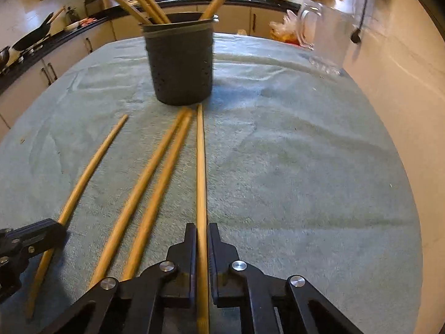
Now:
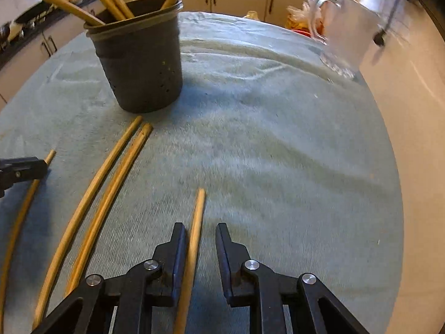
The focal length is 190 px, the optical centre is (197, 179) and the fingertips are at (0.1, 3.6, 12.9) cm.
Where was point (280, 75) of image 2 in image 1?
[284, 75]
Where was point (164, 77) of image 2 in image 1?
[204, 73]
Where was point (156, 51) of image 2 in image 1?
[198, 51]
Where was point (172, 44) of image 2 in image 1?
[208, 48]
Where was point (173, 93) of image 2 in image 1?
[208, 90]
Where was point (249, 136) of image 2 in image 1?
[276, 117]
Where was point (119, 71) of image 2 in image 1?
[166, 66]
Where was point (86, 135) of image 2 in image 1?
[131, 124]
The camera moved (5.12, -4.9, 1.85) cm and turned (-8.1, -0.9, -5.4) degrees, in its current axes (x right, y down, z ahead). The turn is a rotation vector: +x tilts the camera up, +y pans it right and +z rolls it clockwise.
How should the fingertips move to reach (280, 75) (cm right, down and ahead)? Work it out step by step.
Match in image 1: (284, 75)
Lens distortion: too large to triangulate
Depth ≈ 20.3 cm
Right of the camera ≈ 10.8 cm
Down from the camera ≈ -13.6 cm
From the fingertips = (right, down, depth) − fingertips = (10.8, -13.6, 20.3) − (0.1, 3.6, 12.9) = (10.7, -17.2, 7.4) cm
Between the fingers? no
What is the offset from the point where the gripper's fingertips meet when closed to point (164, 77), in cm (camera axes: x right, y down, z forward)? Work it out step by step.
Match in image 1: (204, 73)
Lens distortion: too large to triangulate
Depth ≈ 15.0 cm
Right of the camera ≈ -3.0 cm
Down from the camera ≈ -9.1 cm
From the fingertips = (right, down, depth) − fingertips = (-3.0, -9.1, 15.0) − (0.1, 3.6, 12.9) = (-3.1, -12.7, 2.1) cm
Between the fingers? no
